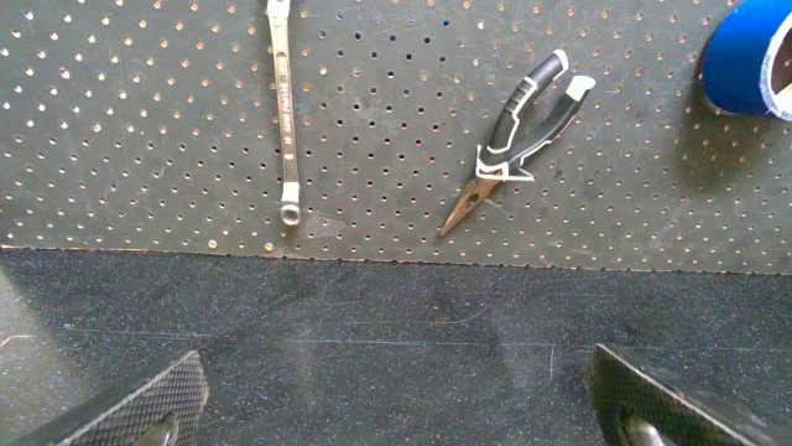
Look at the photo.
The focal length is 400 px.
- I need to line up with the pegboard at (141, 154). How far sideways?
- Roughly 8.5 in left.
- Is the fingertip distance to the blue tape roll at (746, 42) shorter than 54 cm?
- Yes.
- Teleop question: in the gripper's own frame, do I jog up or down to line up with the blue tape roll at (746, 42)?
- The gripper should go up.
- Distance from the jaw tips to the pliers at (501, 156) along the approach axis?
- Roughly 9.9 in ahead of the tips.
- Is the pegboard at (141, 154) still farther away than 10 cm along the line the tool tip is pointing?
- Yes.
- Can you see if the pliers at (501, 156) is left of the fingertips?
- No.
